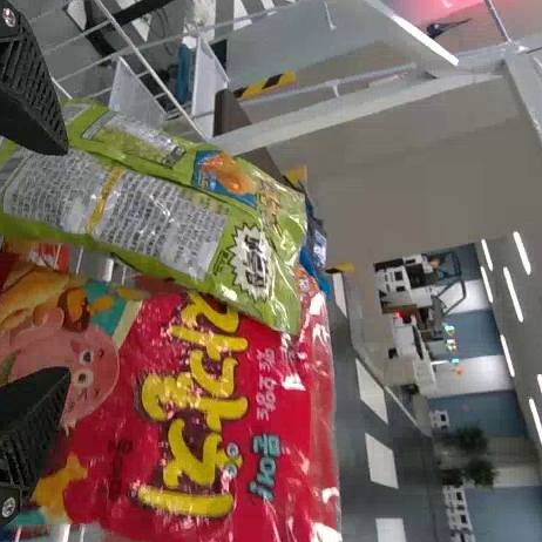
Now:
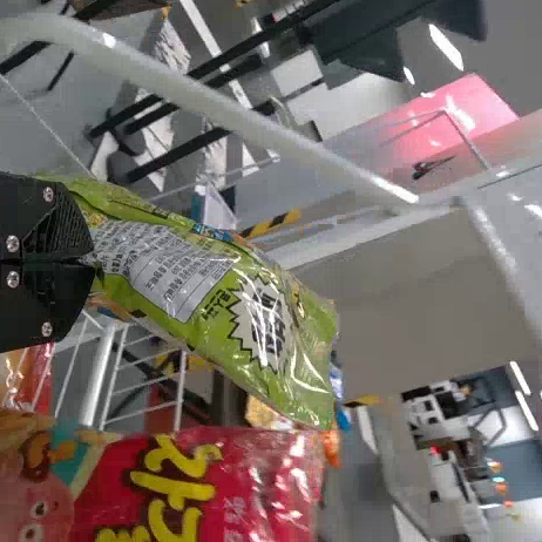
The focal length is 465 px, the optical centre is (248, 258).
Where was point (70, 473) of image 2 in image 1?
[112, 325]
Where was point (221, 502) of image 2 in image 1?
[254, 353]
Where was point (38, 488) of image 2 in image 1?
[82, 338]
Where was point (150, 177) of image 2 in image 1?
[134, 24]
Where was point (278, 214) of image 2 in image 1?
[273, 74]
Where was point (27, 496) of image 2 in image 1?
[73, 345]
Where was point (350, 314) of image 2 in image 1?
[339, 185]
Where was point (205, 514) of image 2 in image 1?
[241, 363]
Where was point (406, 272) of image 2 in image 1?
[400, 145]
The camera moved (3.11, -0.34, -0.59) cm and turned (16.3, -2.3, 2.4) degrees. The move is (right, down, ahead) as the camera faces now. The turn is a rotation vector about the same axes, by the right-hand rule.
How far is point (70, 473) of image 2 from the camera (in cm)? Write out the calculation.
In image 1: (112, 325)
Lens distortion: small
With the camera's turn undone = (112, 325) rotated by (-16.3, 2.3, -2.4) degrees = (127, 474)
Parallax in x = 127 - 70 = 57 px
Pixels from centre = 127 - 248 = -121 px
Depth = (focal length * move right - pixels from centre * move ahead) / parallax = (465 * 3.11 - (-121) * (-0.59)) / 57 = (1446.15 - 71.39) / 57 = 1374.76 / 57 = 24.1 cm
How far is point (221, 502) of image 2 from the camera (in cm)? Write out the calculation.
In image 1: (254, 353)
Lens distortion: small
With the camera's turn undone = (254, 353) rotated by (-16.3, 2.3, -2.4) degrees = (282, 503)
Parallax in x = 282 - 221 = 61 px
Pixels from centre = 282 - 248 = 34 px
Depth = (focal length * move right - pixels from centre * move ahead) / parallax = (465 * 3.11 - 34 * (-0.59)) / 61 = (1446.15 - (-20.06)) / 61 = 1466.21 / 61 = 24.0 cm
